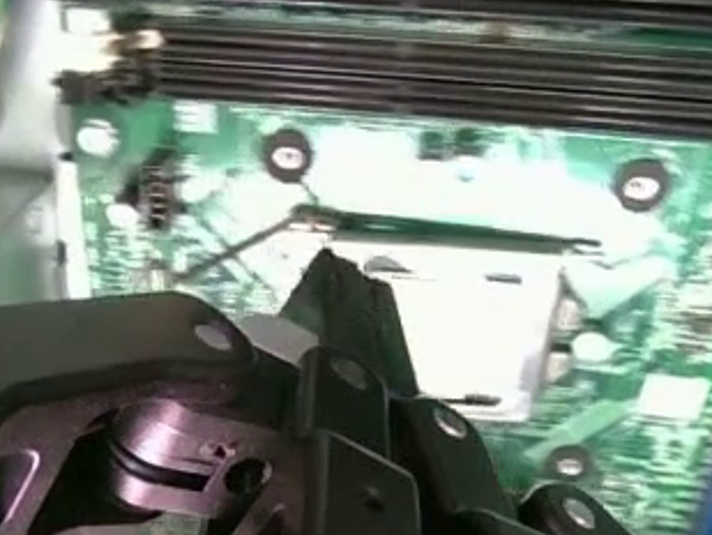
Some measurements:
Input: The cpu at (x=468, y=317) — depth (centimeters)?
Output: I'd estimate 21.3 cm.
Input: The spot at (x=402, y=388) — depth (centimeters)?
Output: I'd estimate 13.4 cm.
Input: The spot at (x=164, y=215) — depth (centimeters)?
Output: I'd estimate 21.1 cm.
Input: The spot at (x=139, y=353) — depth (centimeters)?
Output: I'd estimate 9.9 cm.
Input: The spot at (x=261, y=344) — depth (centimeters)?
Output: I'd estimate 12.8 cm.
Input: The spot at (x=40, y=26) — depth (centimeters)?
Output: I'd estimate 20.5 cm.
